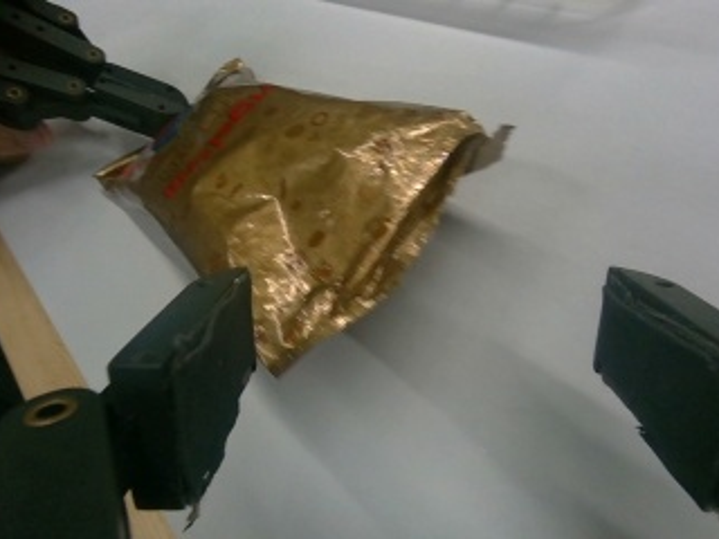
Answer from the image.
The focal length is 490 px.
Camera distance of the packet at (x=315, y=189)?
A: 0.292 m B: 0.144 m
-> B
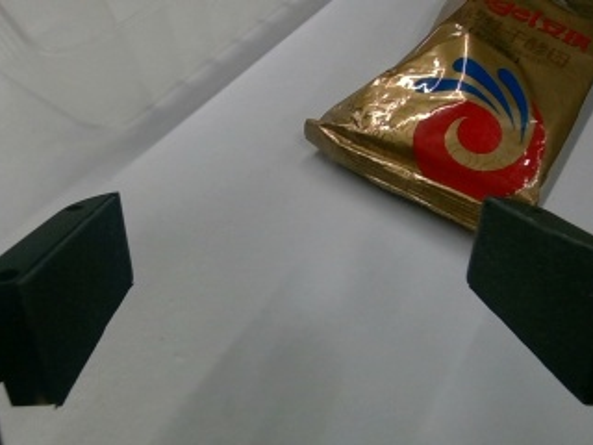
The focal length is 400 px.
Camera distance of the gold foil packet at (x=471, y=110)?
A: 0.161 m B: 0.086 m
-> A
